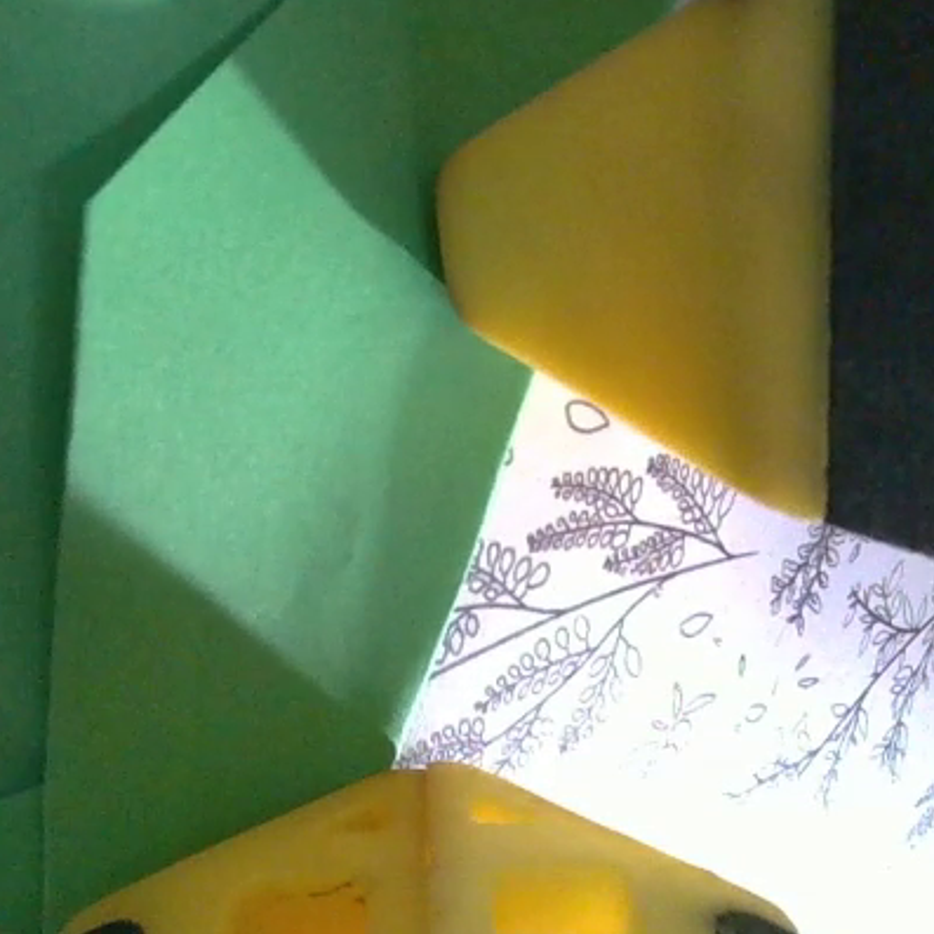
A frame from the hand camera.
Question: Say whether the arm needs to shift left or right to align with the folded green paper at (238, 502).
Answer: left

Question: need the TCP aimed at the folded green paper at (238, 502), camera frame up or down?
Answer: up

